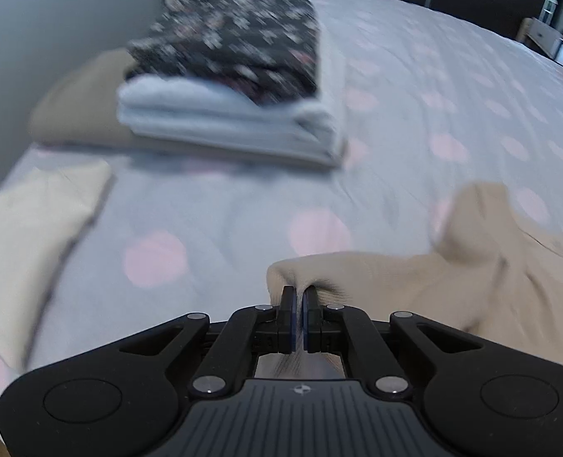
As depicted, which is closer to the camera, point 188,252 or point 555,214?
point 188,252

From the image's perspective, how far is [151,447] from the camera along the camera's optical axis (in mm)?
41

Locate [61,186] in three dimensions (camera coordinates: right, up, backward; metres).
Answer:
(-0.285, 0.051, -0.327)

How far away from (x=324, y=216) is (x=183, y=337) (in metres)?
0.281

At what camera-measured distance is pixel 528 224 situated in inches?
13.88

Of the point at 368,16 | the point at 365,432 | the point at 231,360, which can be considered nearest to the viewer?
the point at 365,432

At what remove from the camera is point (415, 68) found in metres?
0.596

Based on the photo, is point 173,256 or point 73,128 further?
point 73,128

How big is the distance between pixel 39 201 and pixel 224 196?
9.91 inches

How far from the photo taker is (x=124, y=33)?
52.10 inches

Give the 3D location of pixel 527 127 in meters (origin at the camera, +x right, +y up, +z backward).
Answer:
(0.549, 0.225, -0.509)

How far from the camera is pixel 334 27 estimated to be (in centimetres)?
72.2

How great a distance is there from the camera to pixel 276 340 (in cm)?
9.6

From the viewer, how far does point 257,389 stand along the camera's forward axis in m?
0.059

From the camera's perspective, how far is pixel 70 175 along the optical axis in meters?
0.335

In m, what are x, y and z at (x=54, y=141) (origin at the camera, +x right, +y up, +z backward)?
(-0.381, 0.140, -0.402)

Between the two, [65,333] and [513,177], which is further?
[513,177]

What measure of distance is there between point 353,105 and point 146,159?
33.9 cm

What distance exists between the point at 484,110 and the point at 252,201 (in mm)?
537

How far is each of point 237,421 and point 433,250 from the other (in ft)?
1.074

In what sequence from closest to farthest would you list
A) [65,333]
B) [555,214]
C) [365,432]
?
[365,432], [65,333], [555,214]

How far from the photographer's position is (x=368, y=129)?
0.445 metres

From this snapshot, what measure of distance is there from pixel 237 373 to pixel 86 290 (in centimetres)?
30.7
